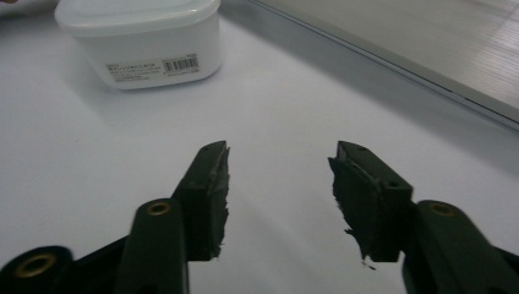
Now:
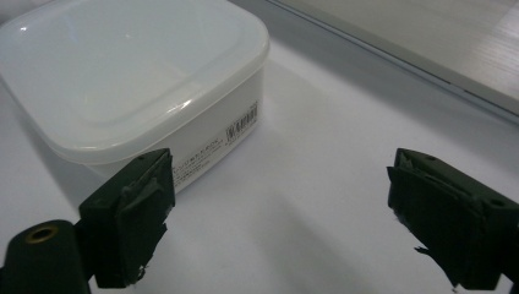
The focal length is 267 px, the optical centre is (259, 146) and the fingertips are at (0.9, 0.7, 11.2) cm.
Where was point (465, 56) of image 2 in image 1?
[465, 67]
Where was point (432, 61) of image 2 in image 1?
[434, 71]
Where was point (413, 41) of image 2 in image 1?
[414, 51]
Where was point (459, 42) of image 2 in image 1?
[458, 53]
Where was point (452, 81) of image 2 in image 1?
[453, 90]
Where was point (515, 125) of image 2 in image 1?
[516, 132]
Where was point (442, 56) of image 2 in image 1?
[443, 67]
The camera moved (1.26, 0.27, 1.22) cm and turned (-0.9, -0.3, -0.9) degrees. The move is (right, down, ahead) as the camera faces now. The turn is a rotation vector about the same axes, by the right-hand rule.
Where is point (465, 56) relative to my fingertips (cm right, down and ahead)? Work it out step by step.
In image 1: (465, 67)
Lens distortion: small
With the camera's turn undone = (465, 67) rotated by (0.9, 0.3, 0.9) degrees = (469, 65)
Parallax in y = 65 - 56 = 9 px, too small to triangulate
Estimated depth ~ 19.6 cm
Right of the camera ~ 15.3 cm
Down from the camera ~ -6.7 cm
From the fingertips = (right, down, depth) - fingertips = (15.3, -6.7, 19.6) - (0.9, 0.7, 11.2) = (14.4, -7.4, 8.4) cm
Would the fingertips close on that exact spot? no
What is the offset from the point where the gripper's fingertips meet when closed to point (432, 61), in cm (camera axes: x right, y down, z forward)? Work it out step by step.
In image 1: (434, 71)
Lens distortion: small
With the camera's turn undone = (434, 71) rotated by (0.9, 0.3, 0.9) degrees = (438, 69)
Parallax in y = 69 - 61 = 8 px, too small to triangulate
Estimated depth ~ 19.4 cm
Right of the camera ~ 12.8 cm
Down from the camera ~ -6.2 cm
From the fingertips = (right, down, depth) - fingertips = (12.8, -6.2, 19.4) - (0.9, 0.7, 11.2) = (11.9, -6.9, 8.2) cm
Would the fingertips close on that exact spot? no
